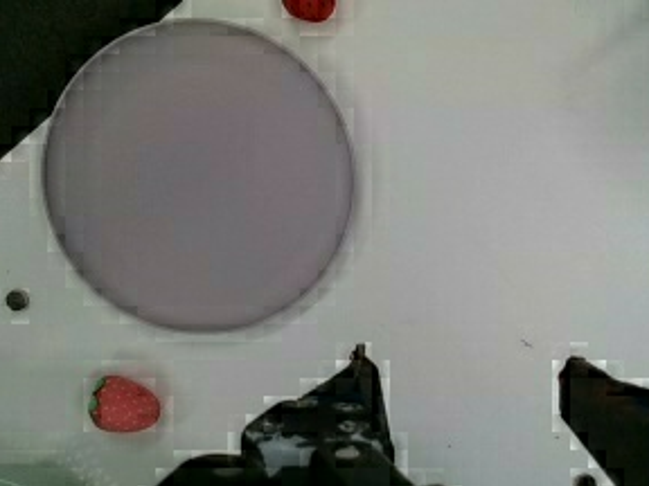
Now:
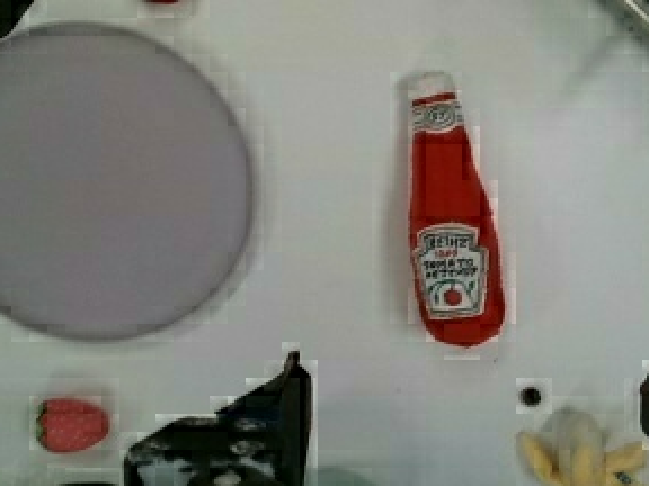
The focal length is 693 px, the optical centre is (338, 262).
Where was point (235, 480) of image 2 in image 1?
on the gripper
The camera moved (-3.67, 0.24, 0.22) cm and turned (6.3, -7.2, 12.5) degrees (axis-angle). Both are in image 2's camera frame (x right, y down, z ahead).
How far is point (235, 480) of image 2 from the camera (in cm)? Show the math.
Same point in image 1: it moves with the camera, so can't triangulate
Estimated depth ≈ 10.0 cm
